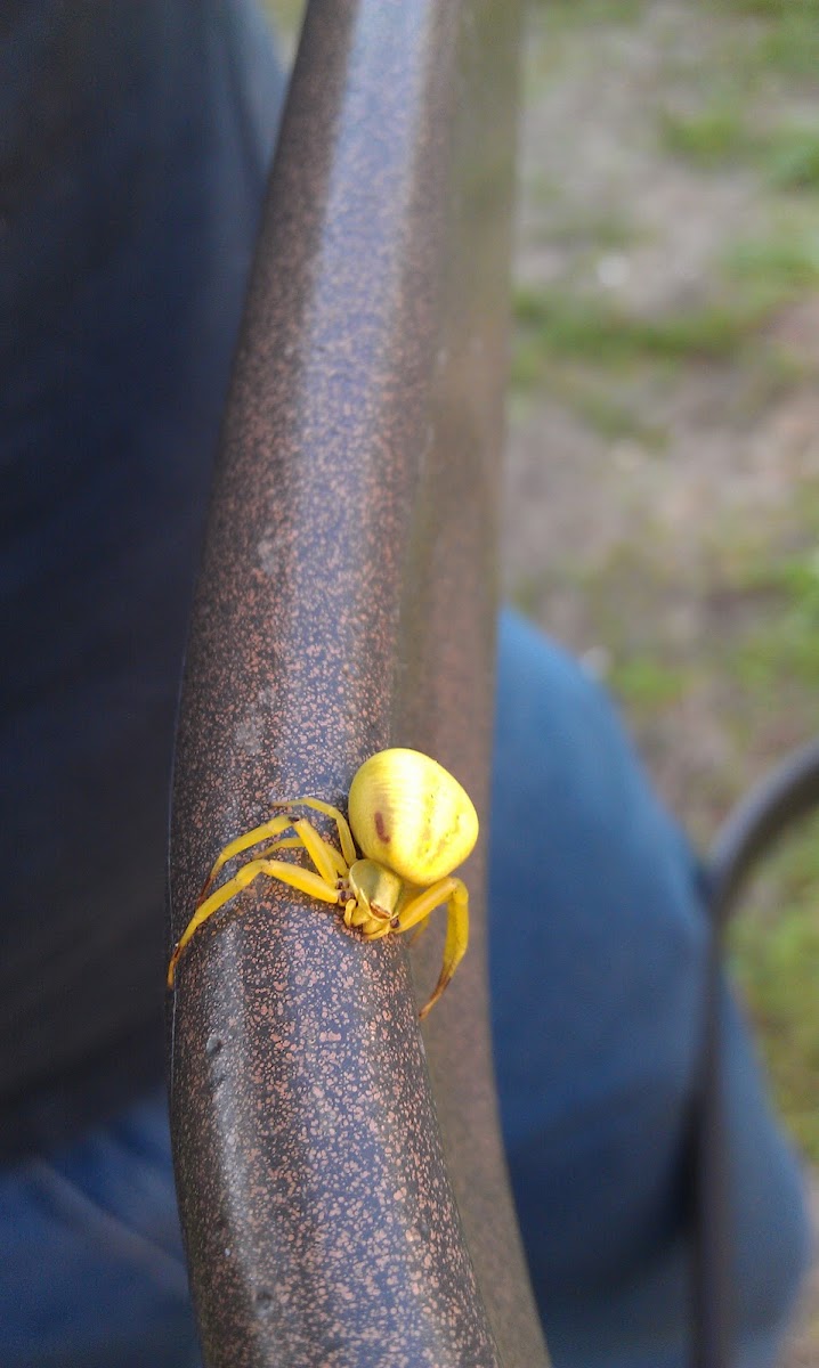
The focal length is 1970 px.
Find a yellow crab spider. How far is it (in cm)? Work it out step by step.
Position in the image: (391, 860)
Edge pixels: (200, 895), (477, 832)
Size in pixels = √((477 - 200)² + (895 - 832)²) = 284 px
Physical size ≈ 1.8 cm
Distance = focal length · physical size / size in pixels = 1970 · 1.8 / 284 = 12.5 cm
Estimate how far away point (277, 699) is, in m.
0.118
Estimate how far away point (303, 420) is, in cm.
13.0
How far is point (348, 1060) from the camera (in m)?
0.107
